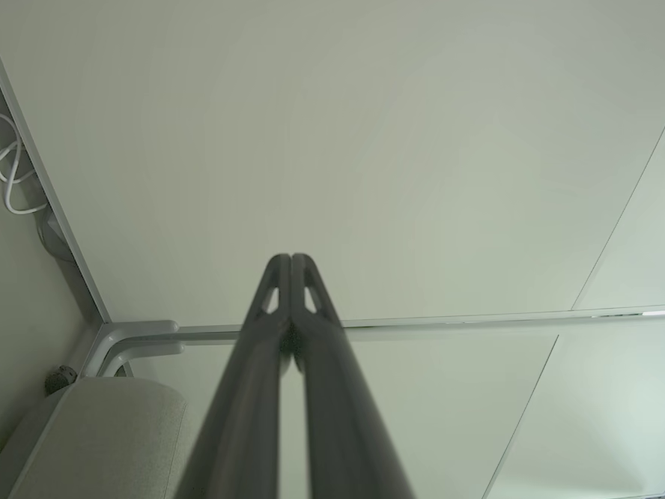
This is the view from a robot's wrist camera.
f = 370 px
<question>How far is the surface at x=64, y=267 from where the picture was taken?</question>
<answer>approximately 0.803 metres</answer>
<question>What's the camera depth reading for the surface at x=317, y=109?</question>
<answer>approximately 0.630 metres</answer>
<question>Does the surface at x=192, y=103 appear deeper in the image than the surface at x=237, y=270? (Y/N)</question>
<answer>N</answer>
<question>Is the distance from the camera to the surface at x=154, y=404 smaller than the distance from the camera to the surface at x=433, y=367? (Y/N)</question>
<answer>Y</answer>
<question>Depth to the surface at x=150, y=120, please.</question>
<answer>approximately 0.607 metres</answer>
